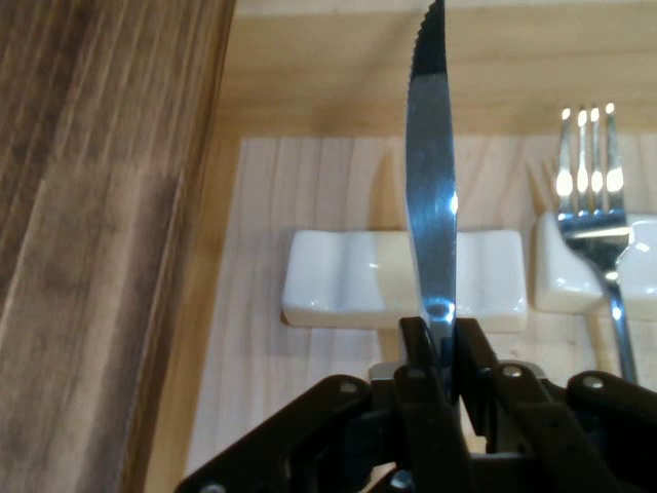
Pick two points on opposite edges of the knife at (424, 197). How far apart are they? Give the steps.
Actual span ≈ 1.3 cm
Opposite edges: (407, 199), (456, 196)
Apparent span = sqrt((456 - 407)^2 + (199 - 196)^2) = 49 px
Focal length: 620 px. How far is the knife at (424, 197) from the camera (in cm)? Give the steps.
Distance = focal length * actual span / apparent span = 620 * 1.3 / 49 = 16.4 cm
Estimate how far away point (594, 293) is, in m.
0.261
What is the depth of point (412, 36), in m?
0.260
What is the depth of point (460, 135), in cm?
32.2
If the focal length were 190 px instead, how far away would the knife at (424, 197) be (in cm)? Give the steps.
Distance = focal length * actual span / apparent span = 190 * 1.3 / 49 = 5.0 cm
